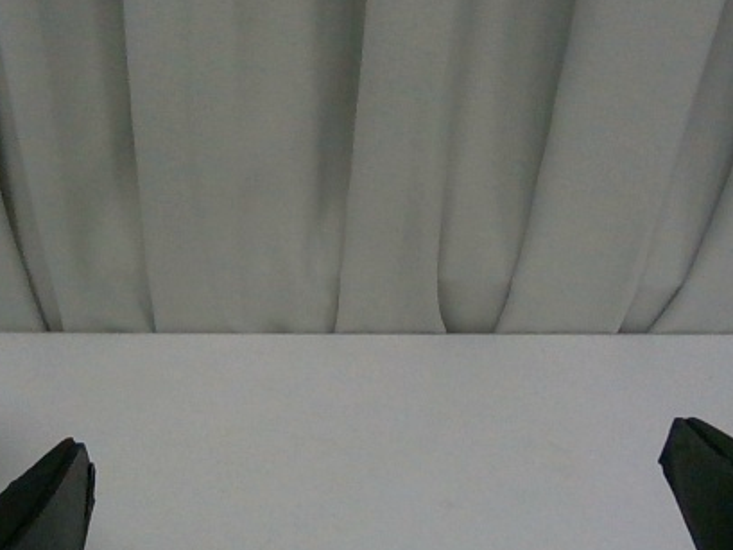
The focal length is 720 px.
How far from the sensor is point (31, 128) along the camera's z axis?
17.50 inches

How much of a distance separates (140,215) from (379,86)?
19.5 cm

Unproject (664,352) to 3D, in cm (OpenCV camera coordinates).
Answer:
(23.6, 6.2, 59.7)

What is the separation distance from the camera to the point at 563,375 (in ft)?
1.84

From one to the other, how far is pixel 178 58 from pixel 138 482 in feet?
0.87

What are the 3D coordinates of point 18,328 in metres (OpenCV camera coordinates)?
(-0.283, 0.044, 0.554)

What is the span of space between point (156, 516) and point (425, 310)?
0.26m

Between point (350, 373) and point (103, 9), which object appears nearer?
point (103, 9)

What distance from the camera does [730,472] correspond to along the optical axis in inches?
3.57

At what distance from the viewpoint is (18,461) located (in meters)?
0.44

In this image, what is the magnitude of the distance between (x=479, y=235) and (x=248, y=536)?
0.28 m

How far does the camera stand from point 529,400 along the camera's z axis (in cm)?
53.1

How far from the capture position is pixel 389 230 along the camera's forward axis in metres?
0.52

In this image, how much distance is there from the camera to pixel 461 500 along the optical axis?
443mm

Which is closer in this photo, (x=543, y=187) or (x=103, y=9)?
(x=103, y=9)

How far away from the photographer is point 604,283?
1.852 ft

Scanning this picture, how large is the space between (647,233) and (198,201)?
322 mm

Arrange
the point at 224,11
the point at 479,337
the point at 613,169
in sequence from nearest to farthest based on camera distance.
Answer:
1. the point at 224,11
2. the point at 613,169
3. the point at 479,337

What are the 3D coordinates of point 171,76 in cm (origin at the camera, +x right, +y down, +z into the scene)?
(-12.1, -12.4, 43.3)

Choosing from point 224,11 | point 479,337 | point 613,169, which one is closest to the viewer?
point 224,11

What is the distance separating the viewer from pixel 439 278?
1.854 feet

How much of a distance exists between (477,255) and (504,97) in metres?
0.12

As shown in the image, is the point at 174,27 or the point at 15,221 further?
the point at 15,221
